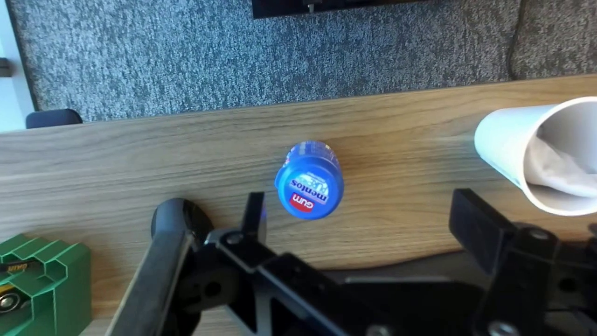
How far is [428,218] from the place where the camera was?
1.250 feet

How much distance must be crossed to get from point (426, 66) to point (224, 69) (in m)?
0.623

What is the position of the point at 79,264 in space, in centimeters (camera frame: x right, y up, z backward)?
(-25.7, -11.4, -40.3)

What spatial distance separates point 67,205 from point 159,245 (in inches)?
14.95

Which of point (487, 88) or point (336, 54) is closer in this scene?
point (487, 88)

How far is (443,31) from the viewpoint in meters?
1.008

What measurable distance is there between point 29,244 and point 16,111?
3.367 feet

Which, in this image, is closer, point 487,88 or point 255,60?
point 487,88

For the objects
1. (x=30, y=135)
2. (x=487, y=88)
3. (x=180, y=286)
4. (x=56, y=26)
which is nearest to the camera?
(x=180, y=286)

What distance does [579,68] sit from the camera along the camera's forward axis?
1.005 m

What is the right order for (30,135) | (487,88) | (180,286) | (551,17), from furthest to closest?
(551,17) > (30,135) > (487,88) > (180,286)

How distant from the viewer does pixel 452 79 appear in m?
1.035

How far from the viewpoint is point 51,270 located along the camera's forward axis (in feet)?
1.269

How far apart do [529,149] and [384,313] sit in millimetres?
249

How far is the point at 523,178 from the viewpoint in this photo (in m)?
0.252

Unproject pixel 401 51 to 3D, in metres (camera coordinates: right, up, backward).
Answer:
(0.311, 0.351, -1.029)

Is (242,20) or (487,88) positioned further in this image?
(242,20)

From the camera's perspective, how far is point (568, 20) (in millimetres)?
976

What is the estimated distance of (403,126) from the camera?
1.176 feet

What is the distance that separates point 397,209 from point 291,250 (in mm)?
131

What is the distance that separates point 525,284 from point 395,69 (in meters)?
1.038

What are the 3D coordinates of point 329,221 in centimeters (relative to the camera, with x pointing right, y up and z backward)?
(3.6, -6.2, -39.0)

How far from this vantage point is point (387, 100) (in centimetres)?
35.3
